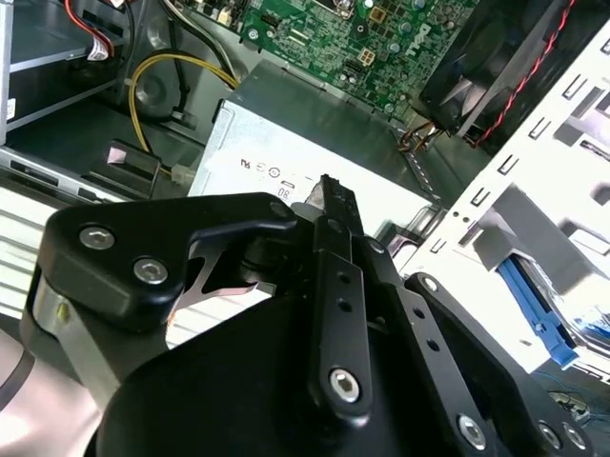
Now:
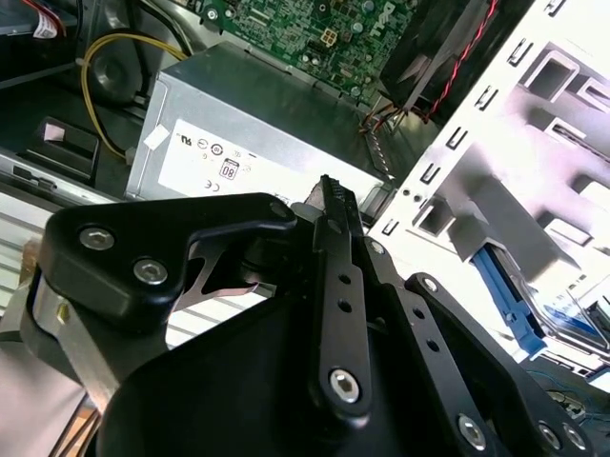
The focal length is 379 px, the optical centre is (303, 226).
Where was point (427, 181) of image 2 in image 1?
[476, 204]
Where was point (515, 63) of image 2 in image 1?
[569, 96]
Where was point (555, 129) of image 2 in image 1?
[582, 144]
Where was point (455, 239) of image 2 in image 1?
[478, 249]
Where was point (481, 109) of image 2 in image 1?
[534, 138]
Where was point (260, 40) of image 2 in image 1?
[298, 59]
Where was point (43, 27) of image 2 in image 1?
[96, 50]
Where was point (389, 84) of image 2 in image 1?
[430, 105]
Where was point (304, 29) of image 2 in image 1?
[342, 49]
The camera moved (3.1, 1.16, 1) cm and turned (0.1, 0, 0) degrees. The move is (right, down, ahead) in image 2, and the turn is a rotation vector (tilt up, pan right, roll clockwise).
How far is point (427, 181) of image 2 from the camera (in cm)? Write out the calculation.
Match in image 1: (476, 204)
Lens distortion: small
Without the rotation = (476, 204) rotated by (-0.1, 0, 0) degrees = (476, 205)
Parallax in x = 476 - 427 = 49 px
Pixels from centre = 476 - 303 = 173 px
Depth = (focal length * move right - pixels from centre * move ahead) / parallax = (379 * 3.1 - 173 * 1) / 49 = (1174.9 - 173) / 49 = 1001.9 / 49 = 20.4 cm
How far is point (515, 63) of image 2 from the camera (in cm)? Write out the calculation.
Match in image 1: (569, 96)
Lens distortion: small
Without the rotation = (569, 96) rotated by (-0.1, 0, 0) degrees = (569, 97)
Parallax in x = 569 - 515 = 54 px
Pixels from centre = 569 - 303 = 266 px
Depth = (focal length * move right - pixels from centre * move ahead) / parallax = (379 * 3.1 - 266 * 1) / 54 = (1174.9 - 266) / 54 = 908.9 / 54 = 16.8 cm
